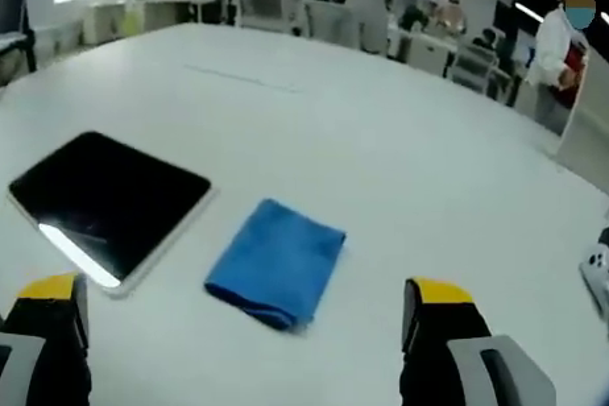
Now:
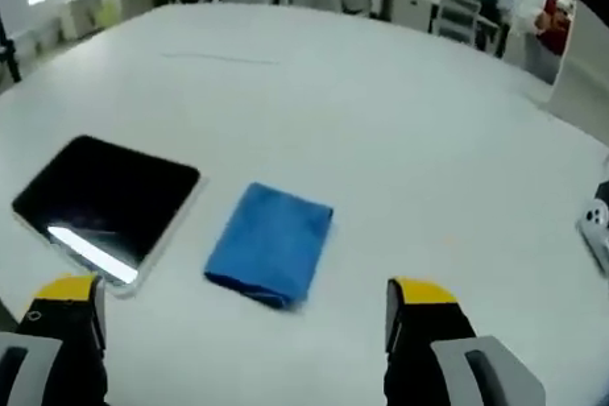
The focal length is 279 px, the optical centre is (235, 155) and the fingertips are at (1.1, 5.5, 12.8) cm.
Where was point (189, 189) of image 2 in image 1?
[197, 198]
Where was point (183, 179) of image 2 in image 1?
[193, 188]
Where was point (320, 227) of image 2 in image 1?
[331, 250]
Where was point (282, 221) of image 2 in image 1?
[293, 240]
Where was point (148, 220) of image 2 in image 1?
[149, 224]
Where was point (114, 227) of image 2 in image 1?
[112, 226]
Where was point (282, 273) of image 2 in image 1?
[289, 293]
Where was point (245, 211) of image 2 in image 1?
[255, 227]
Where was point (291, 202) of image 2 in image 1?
[304, 222]
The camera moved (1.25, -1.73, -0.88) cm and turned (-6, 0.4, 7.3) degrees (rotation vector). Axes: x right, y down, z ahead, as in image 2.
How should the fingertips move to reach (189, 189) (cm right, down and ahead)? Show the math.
In image 1: (197, 198)
Lens distortion: small
Corrected for the turn = (197, 198) rotated by (6, -0.4, -7.3) degrees = (199, 173)
Disparity in y = 173 - 189 = -16 px
Pixels from centre = 173 - 155 = 18 px
Depth = (focal length * move down - pixels from centre * move ahead) / disparity = (279 * (-1.73) - 18 * (-0.88)) / (-16) = (-482.67 - (-15.84)) / (-16) = -466.83 / (-16) = 29.2 cm
Right of the camera = (x - centre x) * depth / focal length = (189 - 235) * 29.2 / 279 = -4.8 cm
Down from the camera = (y - centre y) * depth / focal length = (189 - 155) * 29.2 / 279 = 3.6 cm
Offset = (right, down, depth) - fingertips = (-4.8, 3.6, 29.2) - (1.1, 5.5, 12.8) = (-5.9, -1.9, 16.4) cm
Would closing now pinch that exact spot? no
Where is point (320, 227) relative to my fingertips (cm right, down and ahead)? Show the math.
In image 1: (331, 250)
Lens distortion: too large to triangulate
Estimated depth: about 23.4 cm
Right of the camera: about 7.6 cm
Down from the camera: about 6.4 cm
Offset = (right, down, depth) - fingertips = (7.6, 6.4, 23.4) - (1.1, 5.5, 12.8) = (6.5, 0.9, 10.6) cm
Would closing now pinch that exact spot? no
